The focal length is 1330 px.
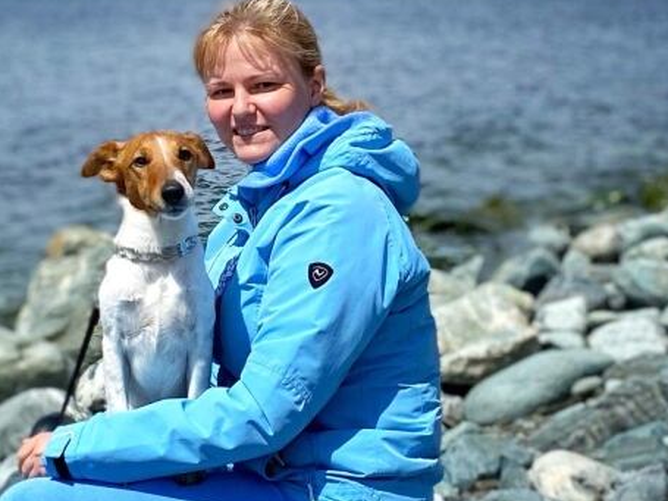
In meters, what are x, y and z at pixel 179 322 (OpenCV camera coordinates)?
(-0.46, 0.21, 3.94)

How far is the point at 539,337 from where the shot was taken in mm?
9723

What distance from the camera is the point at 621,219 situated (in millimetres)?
18157

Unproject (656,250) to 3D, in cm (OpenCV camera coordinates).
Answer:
(307, 0, 1286)

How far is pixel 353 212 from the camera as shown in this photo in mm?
3677

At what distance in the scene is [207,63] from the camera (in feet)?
13.2

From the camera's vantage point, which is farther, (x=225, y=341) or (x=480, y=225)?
(x=480, y=225)

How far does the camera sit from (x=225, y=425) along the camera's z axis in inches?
141

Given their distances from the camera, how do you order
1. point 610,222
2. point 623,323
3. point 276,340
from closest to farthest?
1. point 276,340
2. point 623,323
3. point 610,222

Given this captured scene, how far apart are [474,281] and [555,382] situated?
15.5 ft

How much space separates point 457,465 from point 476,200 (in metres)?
13.4

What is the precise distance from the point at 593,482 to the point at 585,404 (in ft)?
4.56

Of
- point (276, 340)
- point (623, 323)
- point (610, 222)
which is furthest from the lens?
point (610, 222)

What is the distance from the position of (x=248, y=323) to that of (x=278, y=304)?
41cm

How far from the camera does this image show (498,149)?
996 inches

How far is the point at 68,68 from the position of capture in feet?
149

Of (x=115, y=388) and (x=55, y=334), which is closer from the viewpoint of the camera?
(x=115, y=388)

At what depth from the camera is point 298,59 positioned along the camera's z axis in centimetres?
396

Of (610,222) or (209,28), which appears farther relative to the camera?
(610,222)

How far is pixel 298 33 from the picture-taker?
3.94 metres

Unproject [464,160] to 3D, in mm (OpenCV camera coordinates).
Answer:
(2314, -1591, 23790)

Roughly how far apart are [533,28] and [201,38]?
6785cm

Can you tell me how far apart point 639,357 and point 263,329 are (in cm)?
591
